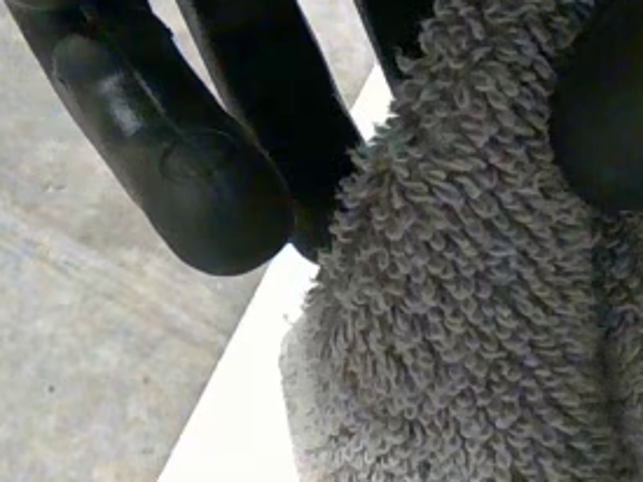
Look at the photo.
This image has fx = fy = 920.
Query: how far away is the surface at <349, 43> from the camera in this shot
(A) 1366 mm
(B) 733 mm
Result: B
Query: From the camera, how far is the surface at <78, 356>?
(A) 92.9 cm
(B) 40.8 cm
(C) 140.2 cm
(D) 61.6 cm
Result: D
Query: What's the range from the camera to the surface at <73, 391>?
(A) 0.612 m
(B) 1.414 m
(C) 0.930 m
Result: A
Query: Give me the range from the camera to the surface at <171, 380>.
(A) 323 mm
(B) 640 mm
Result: B
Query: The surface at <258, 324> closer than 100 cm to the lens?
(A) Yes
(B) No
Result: A
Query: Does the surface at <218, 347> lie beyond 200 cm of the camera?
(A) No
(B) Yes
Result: A
